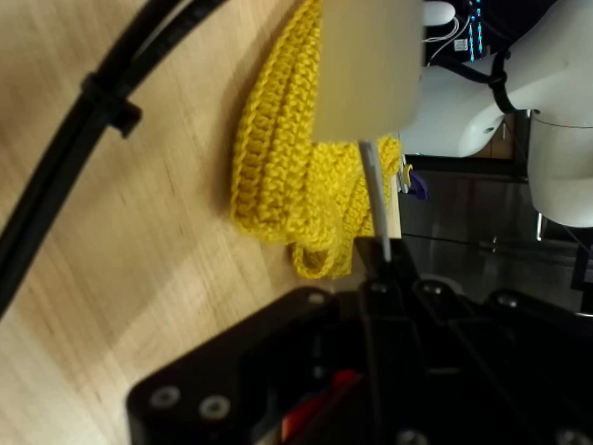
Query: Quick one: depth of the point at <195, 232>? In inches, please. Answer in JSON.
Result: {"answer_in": 9.4}
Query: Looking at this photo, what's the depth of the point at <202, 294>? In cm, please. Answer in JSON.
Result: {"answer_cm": 25.0}
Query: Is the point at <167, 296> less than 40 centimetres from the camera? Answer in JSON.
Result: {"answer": true}
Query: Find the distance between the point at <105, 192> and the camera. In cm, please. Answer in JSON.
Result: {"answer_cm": 19.2}
